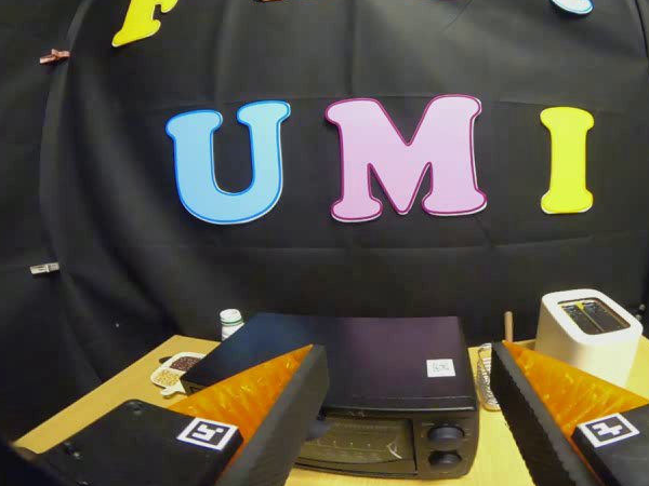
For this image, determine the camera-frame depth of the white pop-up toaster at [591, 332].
39.5 centimeters.
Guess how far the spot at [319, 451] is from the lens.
35.6 centimeters.
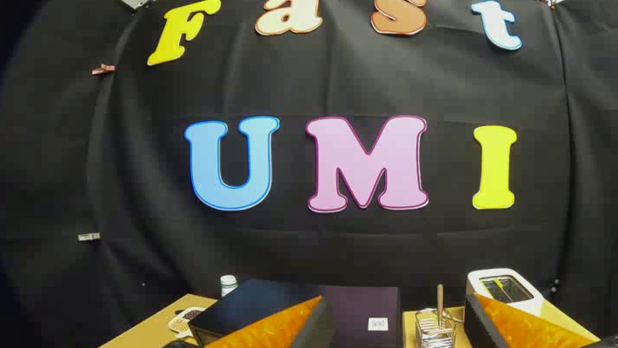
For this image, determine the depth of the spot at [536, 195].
77.1 centimeters.
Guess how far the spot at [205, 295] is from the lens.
90.5 centimeters.
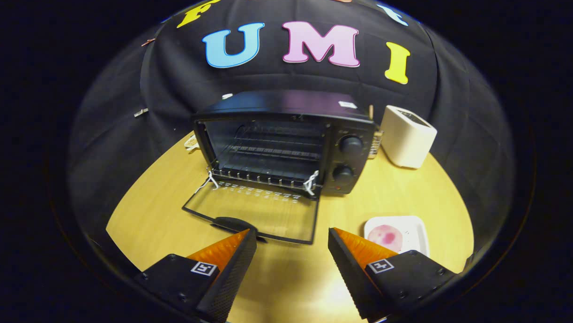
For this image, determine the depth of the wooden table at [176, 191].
33.6 centimeters.
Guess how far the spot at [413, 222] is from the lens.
22.6 centimeters.
